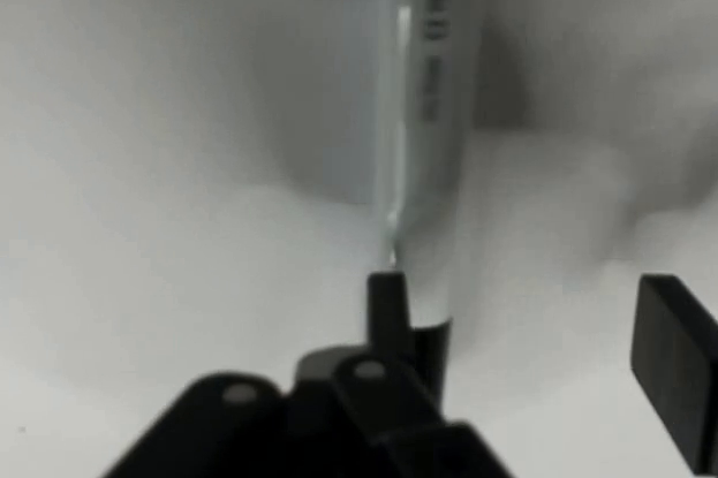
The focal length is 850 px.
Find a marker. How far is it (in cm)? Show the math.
Position in the image: (438, 13)
Edges: (378, 68), (475, 72)
Span in pixels = √((475 - 378)² + (72 - 68)²) = 97 px
Physical span ≈ 1.8 cm
Distance from the camera = focal length × physical span / span in pixels = 850 × 1.8 / 97 = 15.8 cm
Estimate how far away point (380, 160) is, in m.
0.173
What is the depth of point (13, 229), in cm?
18.8
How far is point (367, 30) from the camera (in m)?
0.156
